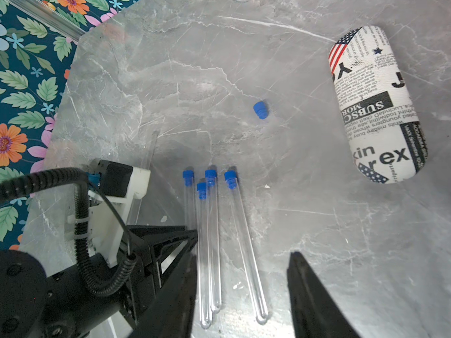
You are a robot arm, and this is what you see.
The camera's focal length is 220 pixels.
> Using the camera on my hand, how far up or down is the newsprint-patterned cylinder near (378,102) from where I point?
2.3 centimetres up
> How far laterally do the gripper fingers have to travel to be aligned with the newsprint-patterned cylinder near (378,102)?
13.1 centimetres to the right
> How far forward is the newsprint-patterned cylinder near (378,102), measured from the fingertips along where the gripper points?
13.7 centimetres
